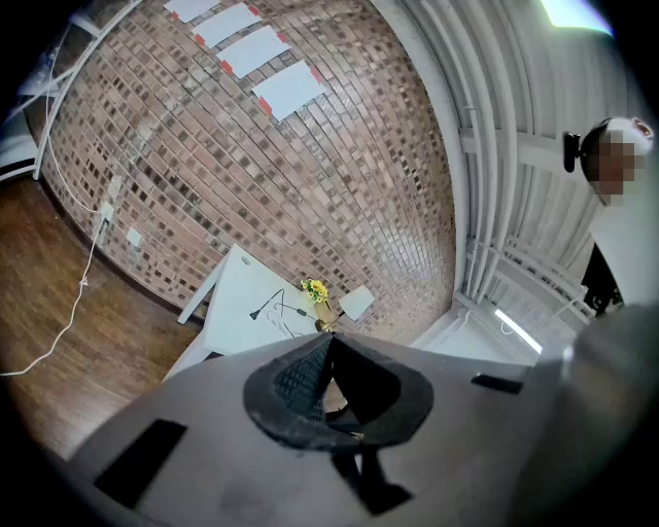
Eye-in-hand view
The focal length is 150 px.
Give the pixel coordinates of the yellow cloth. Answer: This image doesn't seem to have a yellow cloth in it.
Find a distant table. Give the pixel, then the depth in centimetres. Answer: (242, 308), 51.5 cm
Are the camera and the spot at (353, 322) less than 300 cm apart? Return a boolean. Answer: True
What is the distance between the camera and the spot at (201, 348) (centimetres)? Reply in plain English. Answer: The estimated depth of the spot at (201, 348) from the camera is 33.9 cm.
